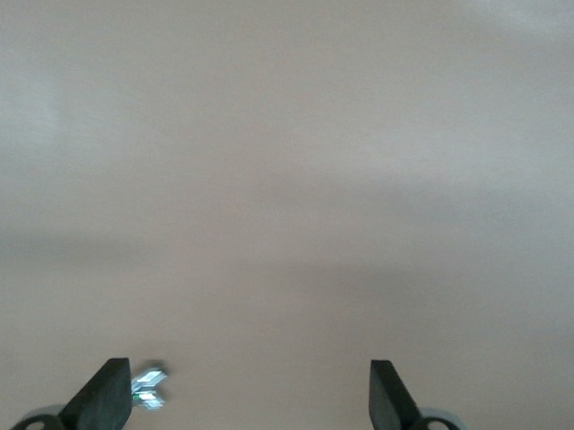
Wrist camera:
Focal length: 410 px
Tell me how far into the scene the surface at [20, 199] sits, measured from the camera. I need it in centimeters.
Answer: 35.4 centimeters
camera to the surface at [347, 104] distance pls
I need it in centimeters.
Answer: 39.0 centimeters
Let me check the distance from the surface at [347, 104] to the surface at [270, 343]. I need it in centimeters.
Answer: 25.0 centimeters
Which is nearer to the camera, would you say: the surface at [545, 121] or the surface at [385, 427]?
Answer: the surface at [385, 427]
